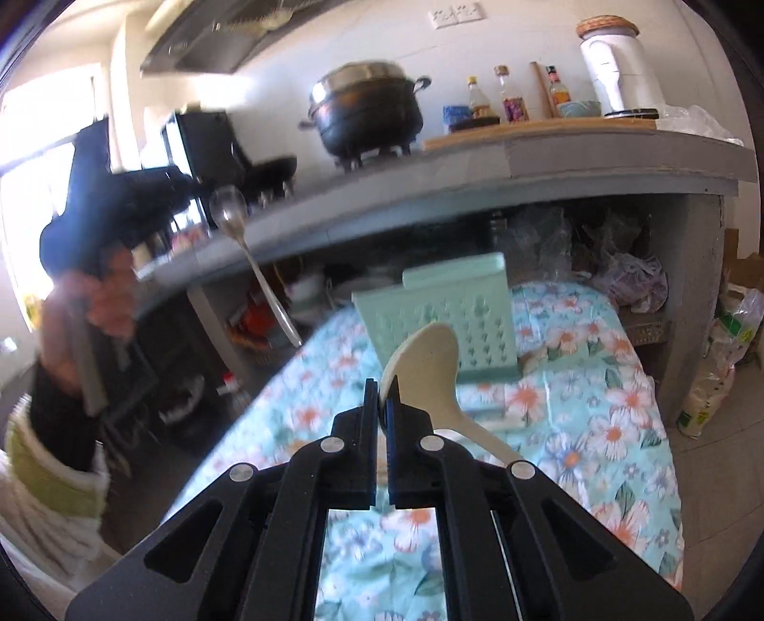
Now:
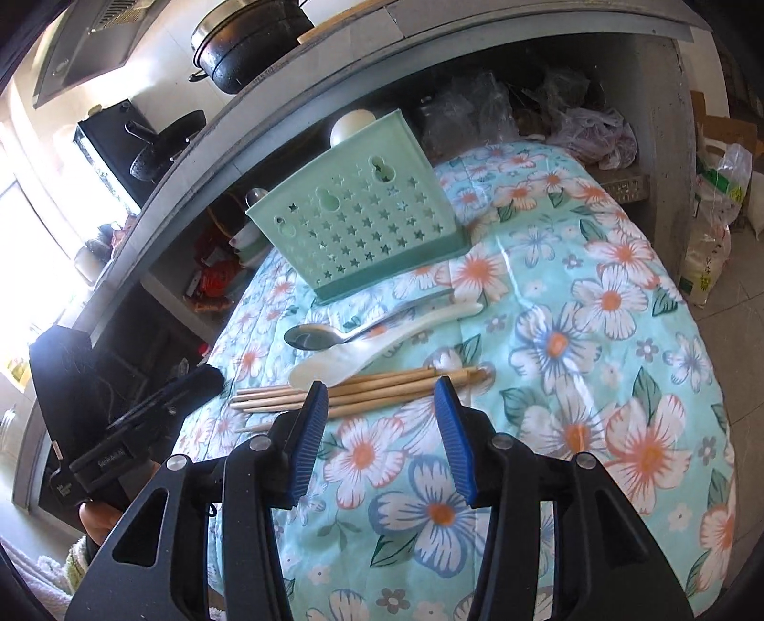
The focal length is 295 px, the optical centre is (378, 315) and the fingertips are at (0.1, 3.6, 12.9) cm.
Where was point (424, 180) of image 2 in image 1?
[506, 322]
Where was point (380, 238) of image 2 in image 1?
[459, 355]
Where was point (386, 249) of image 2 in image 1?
[459, 364]
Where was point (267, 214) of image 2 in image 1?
[371, 308]
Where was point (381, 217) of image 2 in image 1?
[466, 341]
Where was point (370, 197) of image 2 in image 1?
[464, 323]
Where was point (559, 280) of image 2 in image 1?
[581, 414]
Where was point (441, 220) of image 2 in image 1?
[509, 355]
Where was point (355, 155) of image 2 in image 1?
[465, 290]
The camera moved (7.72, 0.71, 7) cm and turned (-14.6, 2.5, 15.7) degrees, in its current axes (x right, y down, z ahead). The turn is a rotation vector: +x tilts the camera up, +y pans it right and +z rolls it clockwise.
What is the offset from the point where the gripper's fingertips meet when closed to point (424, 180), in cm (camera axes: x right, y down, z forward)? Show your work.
Match in image 1: (506, 322)
Lens distortion: too large to triangulate
Depth ≈ 22.8 cm
Right of the camera ≈ 3.9 cm
Down from the camera ≈ -11.4 cm
From the fingertips = (right, down, depth) - fingertips = (3.9, -11.4, 22.8) - (0.1, 3.6, 12.9) = (3.8, -15.0, 9.9) cm
Is that point where the fingertips would close? no
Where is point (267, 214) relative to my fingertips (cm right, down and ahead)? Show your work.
Match in image 1: (371, 308)
Lens distortion: too large to triangulate
Depth ≈ 27.5 cm
Right of the camera ≈ -11.5 cm
Down from the camera ≈ -10.4 cm
From the fingertips = (right, down, depth) - fingertips = (-11.5, -10.4, 27.5) - (0.1, 3.6, 12.9) = (-11.6, -14.0, 14.6) cm
Is that point where the fingertips would close? no
